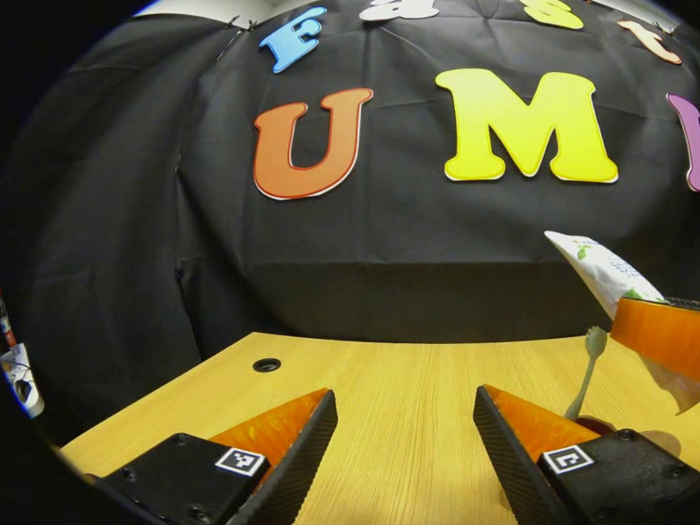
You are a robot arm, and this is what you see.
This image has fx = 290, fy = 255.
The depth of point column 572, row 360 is three hundred eleven millimetres.
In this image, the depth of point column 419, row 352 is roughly four hundred thirty-six millimetres.
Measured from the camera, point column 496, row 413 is ninety-seven millimetres away.
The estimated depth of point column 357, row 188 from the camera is five hundred four millimetres.
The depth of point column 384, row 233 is four hundred eighty-five millimetres.
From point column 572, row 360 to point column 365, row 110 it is six hundred forty-seven millimetres.
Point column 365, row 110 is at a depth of four hundred ninety-seven millimetres.
